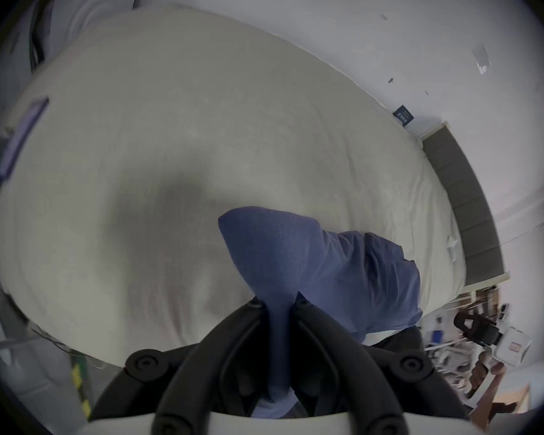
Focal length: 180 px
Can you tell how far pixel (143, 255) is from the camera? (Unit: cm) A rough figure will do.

17 centimeters.

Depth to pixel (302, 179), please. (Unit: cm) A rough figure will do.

30 centimeters.

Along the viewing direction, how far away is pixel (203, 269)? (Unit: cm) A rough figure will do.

20 centimeters.

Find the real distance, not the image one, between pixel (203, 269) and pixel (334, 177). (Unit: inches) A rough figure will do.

11 inches.

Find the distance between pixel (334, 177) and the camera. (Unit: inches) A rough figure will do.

13 inches.

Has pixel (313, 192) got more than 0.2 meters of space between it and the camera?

Yep.

